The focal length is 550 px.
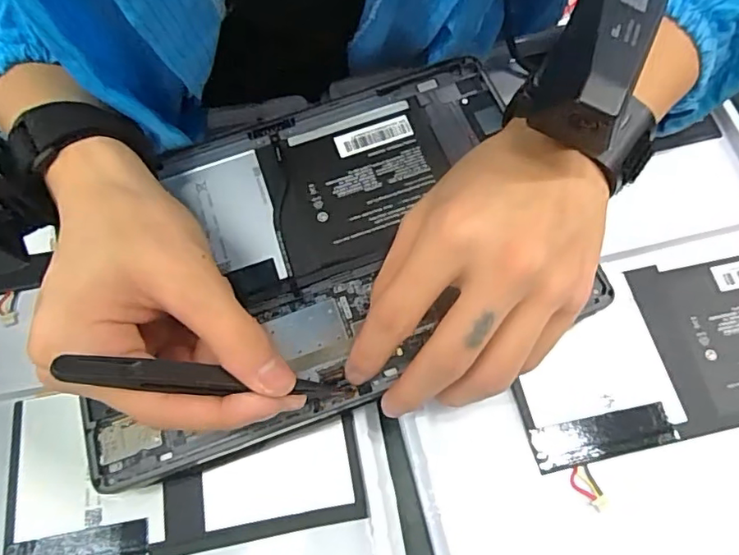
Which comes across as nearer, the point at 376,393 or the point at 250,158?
the point at 376,393

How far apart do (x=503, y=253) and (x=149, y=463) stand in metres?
0.182

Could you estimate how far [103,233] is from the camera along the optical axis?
0.212 metres

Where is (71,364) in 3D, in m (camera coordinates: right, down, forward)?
(-0.101, 0.029, 0.186)

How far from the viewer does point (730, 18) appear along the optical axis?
0.848 ft

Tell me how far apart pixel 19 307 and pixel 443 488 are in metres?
0.258

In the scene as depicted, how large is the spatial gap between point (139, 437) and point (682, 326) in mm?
279

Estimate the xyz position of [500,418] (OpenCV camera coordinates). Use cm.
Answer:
(6.7, 7.2, 27.9)

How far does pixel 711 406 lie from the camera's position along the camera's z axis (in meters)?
0.274

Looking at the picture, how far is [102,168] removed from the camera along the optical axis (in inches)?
9.12

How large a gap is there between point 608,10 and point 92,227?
216 millimetres

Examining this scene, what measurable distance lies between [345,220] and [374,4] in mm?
106

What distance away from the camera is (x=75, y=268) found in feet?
0.680

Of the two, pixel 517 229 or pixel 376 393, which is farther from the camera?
pixel 376 393

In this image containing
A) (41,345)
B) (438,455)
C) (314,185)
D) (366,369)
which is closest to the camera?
(41,345)

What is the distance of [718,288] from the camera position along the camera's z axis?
29.8cm

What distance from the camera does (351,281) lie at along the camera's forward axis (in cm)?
28.0

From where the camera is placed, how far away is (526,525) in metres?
0.260

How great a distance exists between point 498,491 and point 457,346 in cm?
9.5

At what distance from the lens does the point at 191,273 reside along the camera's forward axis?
0.691ft

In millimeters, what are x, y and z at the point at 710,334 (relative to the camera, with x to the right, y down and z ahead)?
(179, 30, 289)

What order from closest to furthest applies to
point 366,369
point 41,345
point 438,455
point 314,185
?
point 41,345, point 366,369, point 438,455, point 314,185

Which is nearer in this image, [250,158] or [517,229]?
[517,229]
